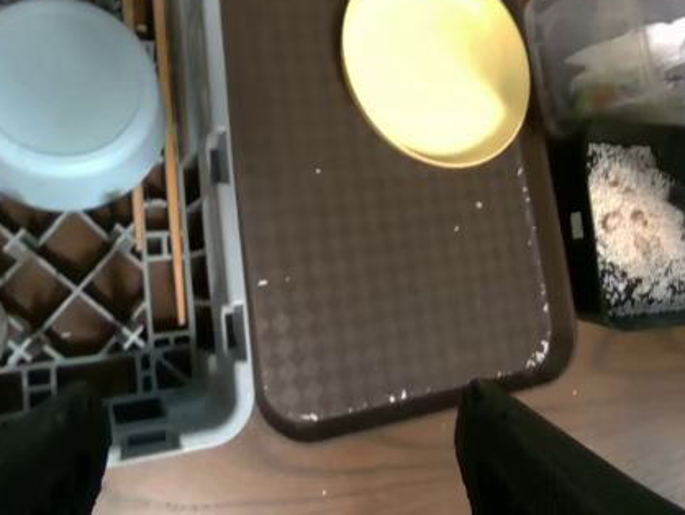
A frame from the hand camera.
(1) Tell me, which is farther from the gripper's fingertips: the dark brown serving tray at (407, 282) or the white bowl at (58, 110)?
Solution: dark brown serving tray
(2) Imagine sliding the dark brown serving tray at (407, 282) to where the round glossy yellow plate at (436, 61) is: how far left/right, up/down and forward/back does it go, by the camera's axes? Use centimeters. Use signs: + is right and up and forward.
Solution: [4, 19, 4]
